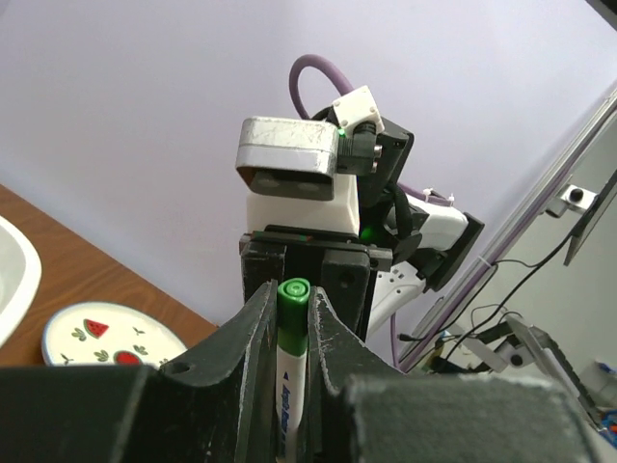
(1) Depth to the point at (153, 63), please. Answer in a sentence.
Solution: The camera is separated from the point at (153, 63) by 71.8 centimeters.
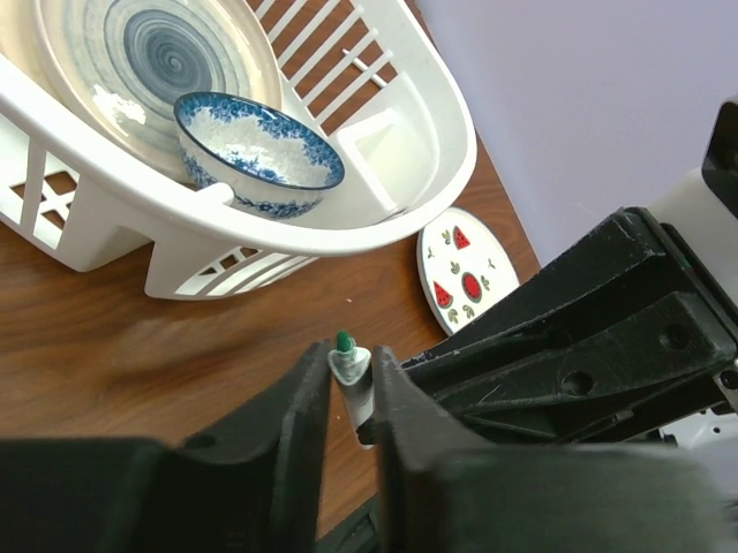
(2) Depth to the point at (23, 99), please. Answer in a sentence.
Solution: The camera is separated from the point at (23, 99) by 14.8 centimeters.
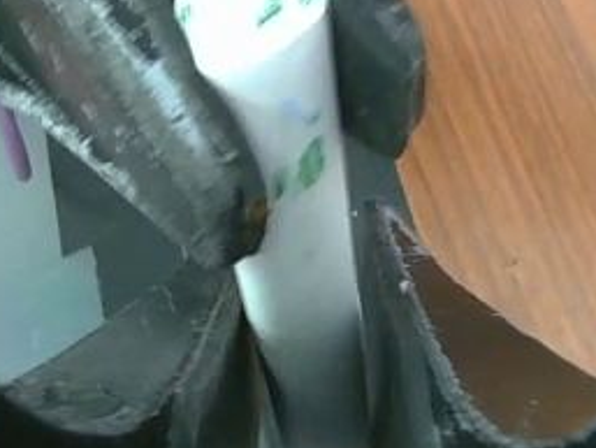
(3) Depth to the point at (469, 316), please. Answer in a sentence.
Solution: The camera is separated from the point at (469, 316) by 10.0 centimeters.
